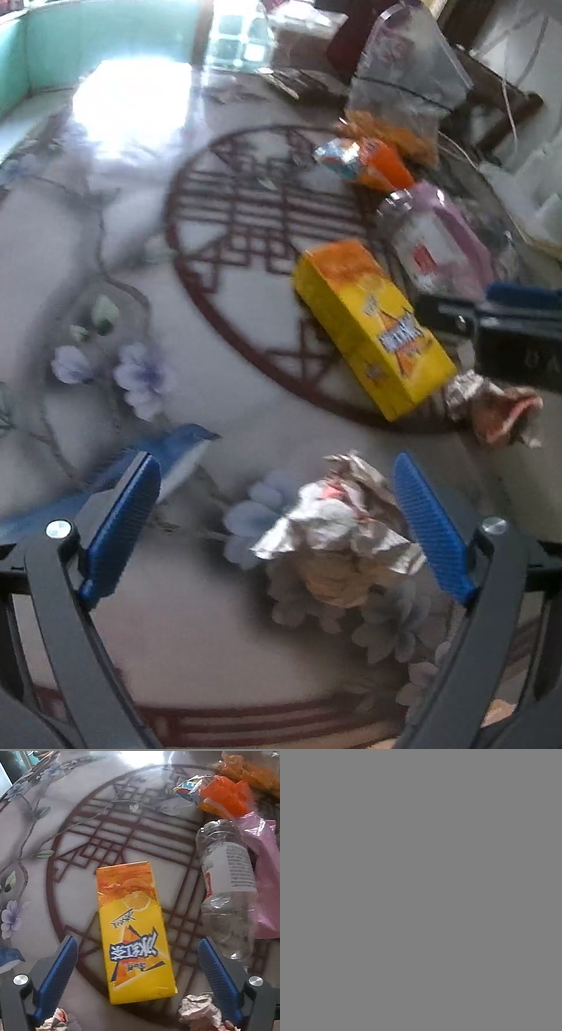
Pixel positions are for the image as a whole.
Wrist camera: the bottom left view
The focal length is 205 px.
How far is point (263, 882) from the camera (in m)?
0.194
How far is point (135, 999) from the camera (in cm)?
14.9
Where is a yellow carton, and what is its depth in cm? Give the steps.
Pixel: (134, 935)
Opposite edges: (100, 938), (165, 927)
Span in pixels = sqrt((165 - 100)^2 + (938 - 927)^2) = 66 px
Real span: about 5.8 cm
Depth = focal length * real span / span in pixels = 205 * 5.8 / 66 = 18.0 cm
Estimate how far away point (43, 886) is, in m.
0.246
